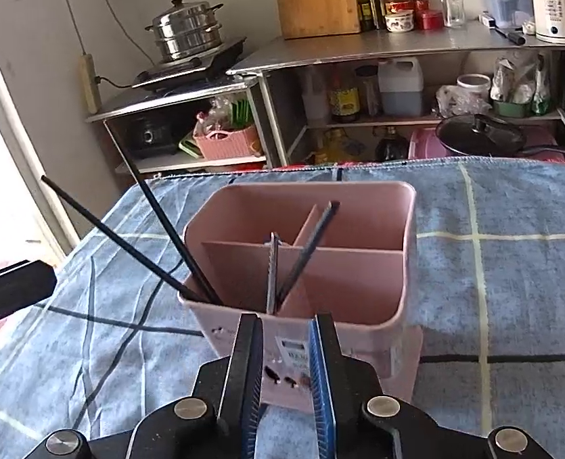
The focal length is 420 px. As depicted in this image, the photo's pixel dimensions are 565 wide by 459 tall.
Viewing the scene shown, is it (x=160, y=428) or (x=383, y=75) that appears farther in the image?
(x=383, y=75)

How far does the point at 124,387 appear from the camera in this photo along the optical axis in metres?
0.35

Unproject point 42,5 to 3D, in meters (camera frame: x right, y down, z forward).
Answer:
(-0.892, -0.827, 1.193)

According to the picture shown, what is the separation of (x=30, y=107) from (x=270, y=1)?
1010 millimetres

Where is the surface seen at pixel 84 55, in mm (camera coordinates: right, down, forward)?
(-759, -663, 1366)

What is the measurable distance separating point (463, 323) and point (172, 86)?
130.1 centimetres

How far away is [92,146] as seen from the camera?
4.997ft

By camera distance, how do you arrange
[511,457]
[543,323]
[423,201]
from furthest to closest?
[423,201], [543,323], [511,457]

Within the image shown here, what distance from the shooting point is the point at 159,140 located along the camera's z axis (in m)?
1.59

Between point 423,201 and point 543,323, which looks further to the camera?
point 423,201

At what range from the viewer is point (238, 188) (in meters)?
0.31

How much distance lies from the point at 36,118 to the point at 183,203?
1052mm

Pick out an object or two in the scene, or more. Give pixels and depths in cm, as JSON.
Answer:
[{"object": "caddy", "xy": [353, 203], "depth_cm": 28.2}]

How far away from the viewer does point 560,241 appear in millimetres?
359

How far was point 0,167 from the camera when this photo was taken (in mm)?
1339

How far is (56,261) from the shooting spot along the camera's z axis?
163.9cm

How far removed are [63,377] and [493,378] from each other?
15.80 inches

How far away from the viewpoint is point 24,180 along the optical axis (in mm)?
1328
